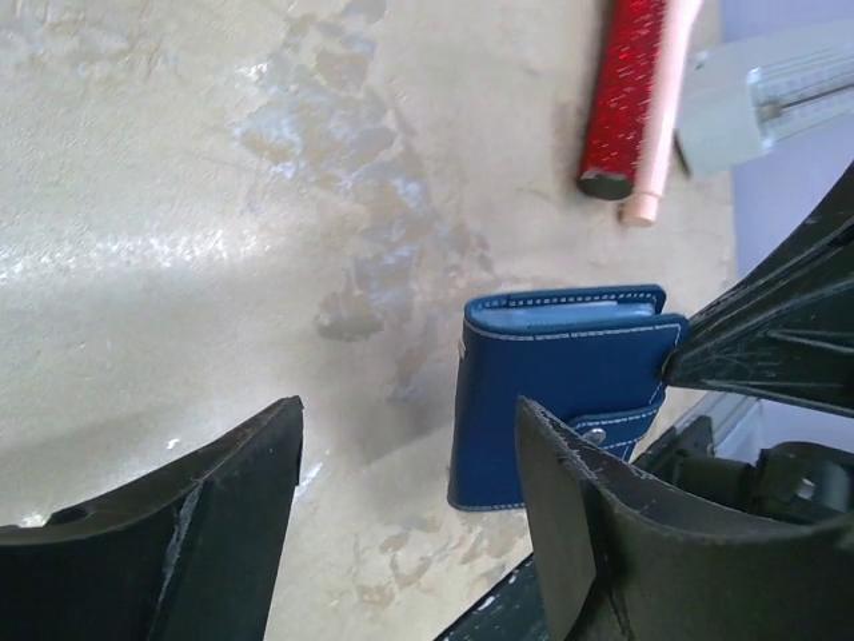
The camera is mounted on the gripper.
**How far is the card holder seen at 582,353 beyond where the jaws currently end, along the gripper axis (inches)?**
1.1

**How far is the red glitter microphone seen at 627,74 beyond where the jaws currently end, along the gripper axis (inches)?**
12.0

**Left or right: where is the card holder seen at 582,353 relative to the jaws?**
right

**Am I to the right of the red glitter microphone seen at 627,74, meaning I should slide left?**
Nope

